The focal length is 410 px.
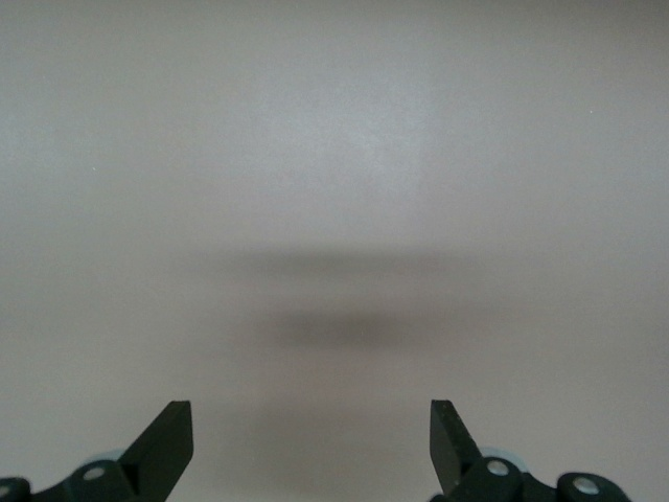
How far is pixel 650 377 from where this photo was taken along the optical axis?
48.6cm

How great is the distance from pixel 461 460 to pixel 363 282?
1.216 ft

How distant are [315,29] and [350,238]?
9.21 inches

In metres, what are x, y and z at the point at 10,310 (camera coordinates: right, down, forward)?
(-0.411, 0.069, 0.505)

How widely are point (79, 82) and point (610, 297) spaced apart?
2.183 feet

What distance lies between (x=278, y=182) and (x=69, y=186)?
0.825 ft

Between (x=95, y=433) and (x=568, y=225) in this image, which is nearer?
(x=568, y=225)

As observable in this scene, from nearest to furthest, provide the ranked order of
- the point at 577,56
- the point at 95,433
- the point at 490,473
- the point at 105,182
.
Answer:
the point at 490,473
the point at 577,56
the point at 105,182
the point at 95,433

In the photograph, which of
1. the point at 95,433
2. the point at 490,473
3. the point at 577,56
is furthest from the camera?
the point at 95,433

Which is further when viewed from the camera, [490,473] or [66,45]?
[66,45]

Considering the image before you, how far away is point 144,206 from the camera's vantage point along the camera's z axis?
1.571 feet

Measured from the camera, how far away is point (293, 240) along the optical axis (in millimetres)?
478

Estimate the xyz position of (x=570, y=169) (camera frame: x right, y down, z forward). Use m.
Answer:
(0.262, -0.097, 0.454)

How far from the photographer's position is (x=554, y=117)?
17.55 inches

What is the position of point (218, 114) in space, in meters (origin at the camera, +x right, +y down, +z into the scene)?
(-0.135, -0.160, 0.459)

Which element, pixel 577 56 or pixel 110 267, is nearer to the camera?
pixel 577 56

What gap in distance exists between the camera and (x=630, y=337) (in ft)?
1.57

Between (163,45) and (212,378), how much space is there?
0.40 metres

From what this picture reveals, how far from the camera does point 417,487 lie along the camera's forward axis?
20.51 inches

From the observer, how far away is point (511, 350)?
488 millimetres

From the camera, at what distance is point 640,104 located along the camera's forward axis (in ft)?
1.44

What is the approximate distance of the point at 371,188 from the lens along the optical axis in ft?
1.53

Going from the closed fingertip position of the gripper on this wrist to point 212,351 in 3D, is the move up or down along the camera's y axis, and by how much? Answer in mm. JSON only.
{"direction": "down", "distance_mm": 58}

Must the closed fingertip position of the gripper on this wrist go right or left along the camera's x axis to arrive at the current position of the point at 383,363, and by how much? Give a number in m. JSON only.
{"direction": "right", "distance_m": 0.066}

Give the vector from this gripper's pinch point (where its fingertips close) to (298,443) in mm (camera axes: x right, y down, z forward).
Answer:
(-40, 179, 353)

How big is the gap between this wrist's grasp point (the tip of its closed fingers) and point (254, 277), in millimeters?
337

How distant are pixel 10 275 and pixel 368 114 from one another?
47.8 cm
